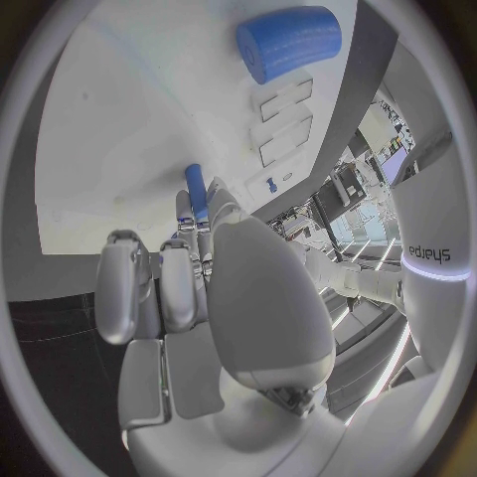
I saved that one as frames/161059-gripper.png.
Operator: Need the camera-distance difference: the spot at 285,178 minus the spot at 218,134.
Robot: 142 mm
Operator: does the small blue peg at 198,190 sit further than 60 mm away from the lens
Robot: yes
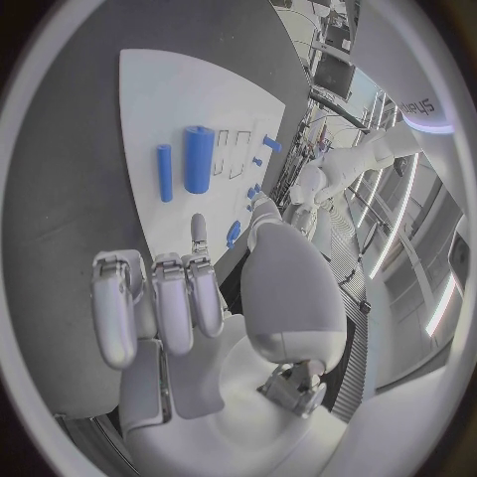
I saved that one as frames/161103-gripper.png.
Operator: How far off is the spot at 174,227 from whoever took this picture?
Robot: 191 mm
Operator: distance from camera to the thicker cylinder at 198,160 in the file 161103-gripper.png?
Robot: 130 mm
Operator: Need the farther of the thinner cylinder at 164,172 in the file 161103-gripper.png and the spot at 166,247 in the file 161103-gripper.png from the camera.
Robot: the spot at 166,247 in the file 161103-gripper.png
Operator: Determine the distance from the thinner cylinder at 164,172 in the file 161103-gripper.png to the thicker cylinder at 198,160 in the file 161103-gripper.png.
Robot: 37 mm
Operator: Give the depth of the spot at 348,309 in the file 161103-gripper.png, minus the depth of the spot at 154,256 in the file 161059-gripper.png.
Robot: 818 mm
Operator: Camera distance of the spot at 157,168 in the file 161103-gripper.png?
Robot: 123 mm
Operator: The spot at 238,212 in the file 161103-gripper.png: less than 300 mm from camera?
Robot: no
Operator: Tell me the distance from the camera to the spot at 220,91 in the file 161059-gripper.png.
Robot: 75 mm
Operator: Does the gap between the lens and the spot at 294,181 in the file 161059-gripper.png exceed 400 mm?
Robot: no
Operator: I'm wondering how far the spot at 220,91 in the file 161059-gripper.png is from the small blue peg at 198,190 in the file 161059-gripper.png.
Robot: 67 mm
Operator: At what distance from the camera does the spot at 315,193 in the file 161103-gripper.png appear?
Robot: 358 mm
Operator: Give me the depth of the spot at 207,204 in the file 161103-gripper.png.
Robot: 241 mm
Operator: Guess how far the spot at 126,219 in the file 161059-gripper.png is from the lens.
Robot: 133 mm
